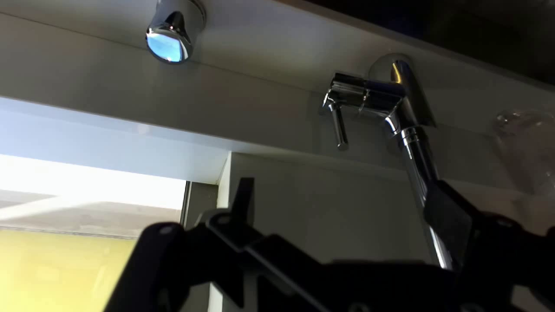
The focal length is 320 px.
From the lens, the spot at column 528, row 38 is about 53 centimeters away.
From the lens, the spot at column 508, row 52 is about 53 centimeters away.
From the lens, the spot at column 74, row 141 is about 32 centimeters away.
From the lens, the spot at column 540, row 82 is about 43 centimeters away.
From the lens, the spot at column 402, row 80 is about 35 centimeters away.
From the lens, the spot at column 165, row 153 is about 34 centimeters away.
